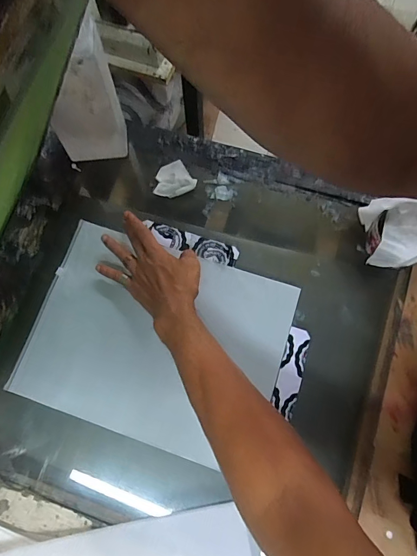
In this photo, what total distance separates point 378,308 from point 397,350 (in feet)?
0.205

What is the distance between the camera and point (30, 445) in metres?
0.482

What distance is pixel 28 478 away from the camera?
472mm

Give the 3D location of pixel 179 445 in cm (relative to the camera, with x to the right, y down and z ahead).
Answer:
(-3.8, 22.1, 47.6)

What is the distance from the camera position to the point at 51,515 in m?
0.458

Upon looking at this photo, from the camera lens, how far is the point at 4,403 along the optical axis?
0.494m

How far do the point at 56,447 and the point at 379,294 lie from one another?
50.0 cm

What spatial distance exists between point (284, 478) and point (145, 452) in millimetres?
236

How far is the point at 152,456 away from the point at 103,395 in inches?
4.09

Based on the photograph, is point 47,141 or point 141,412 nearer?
point 141,412

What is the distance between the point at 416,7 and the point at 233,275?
6.739 ft

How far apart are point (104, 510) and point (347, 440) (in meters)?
0.333

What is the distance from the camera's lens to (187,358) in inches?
15.55

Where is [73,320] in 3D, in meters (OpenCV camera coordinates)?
(-0.197, 0.063, 0.528)

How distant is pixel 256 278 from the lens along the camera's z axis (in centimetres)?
54.3

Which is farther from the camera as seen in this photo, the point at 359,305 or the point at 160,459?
the point at 359,305

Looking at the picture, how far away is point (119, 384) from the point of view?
50.4cm

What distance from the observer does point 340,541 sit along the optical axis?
23.7 cm

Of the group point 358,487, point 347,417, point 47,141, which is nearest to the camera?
point 358,487

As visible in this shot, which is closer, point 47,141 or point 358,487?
point 358,487

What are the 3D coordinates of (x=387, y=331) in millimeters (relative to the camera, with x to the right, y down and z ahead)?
(251, 77, 526)

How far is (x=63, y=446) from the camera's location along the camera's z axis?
480mm

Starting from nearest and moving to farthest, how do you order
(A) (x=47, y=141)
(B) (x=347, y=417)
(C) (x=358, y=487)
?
(C) (x=358, y=487) → (B) (x=347, y=417) → (A) (x=47, y=141)
